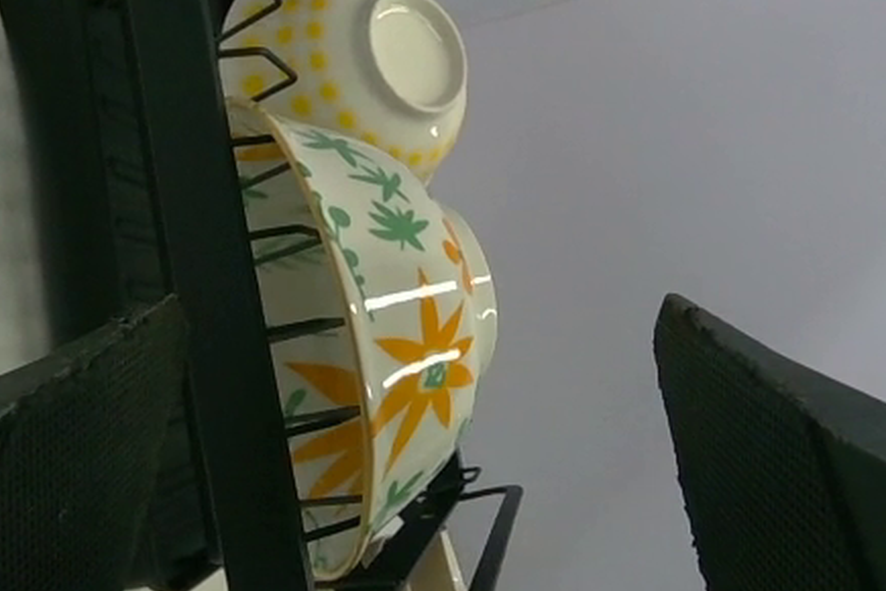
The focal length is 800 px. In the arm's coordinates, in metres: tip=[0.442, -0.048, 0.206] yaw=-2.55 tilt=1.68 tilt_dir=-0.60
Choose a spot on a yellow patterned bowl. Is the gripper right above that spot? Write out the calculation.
Yellow patterned bowl: pixel (375, 51)
Going straight down, the gripper lands at: (361, 359)
Offset right in the picture ≈ -0.015 m
Offset up in the picture ≈ 0.178 m
Picture right, in the arm's axes = (cos(yaw), sin(yaw)) = (cos(-2.55), sin(-2.55)) = (-0.830, -0.558)
Picture up, in the arm's axes = (-sin(yaw), cos(yaw)) = (0.558, -0.830)
Move = offset right × picture right + offset up × picture up = -0.015 × (-0.830, -0.558) + 0.178 × (0.558, -0.830) = (0.112, -0.139) m
Goal = tip + move = (0.442, -0.048) + (0.112, -0.139) = (0.554, -0.187) m
Length of the move = √(0.112² + (-0.139)²) = 0.179 m
Lined up (within 0.02 m)? 0.179 ≥ 0.02, so no
